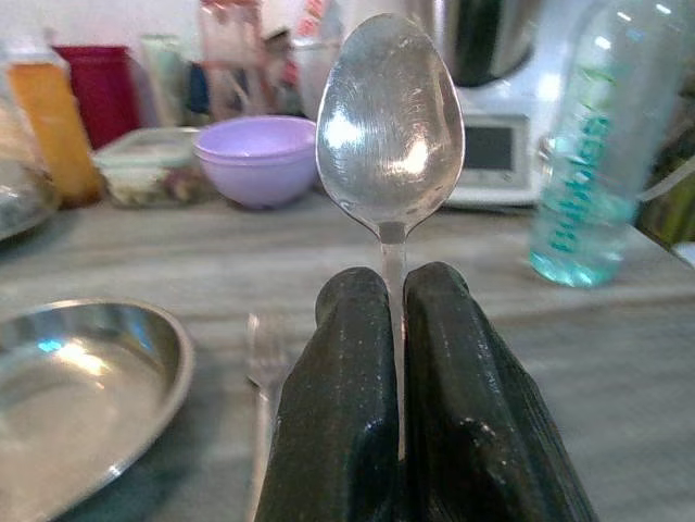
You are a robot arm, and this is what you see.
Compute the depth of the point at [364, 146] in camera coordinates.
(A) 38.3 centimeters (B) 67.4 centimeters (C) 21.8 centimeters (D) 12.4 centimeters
(D)
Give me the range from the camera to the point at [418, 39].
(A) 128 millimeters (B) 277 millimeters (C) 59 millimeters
(A)
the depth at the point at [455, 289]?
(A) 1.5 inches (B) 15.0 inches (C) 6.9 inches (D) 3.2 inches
(D)
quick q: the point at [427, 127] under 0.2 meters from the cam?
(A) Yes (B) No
(A)
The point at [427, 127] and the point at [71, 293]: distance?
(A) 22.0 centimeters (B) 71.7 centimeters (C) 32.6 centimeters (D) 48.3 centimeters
(C)
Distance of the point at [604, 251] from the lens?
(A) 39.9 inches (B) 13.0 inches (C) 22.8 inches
(B)
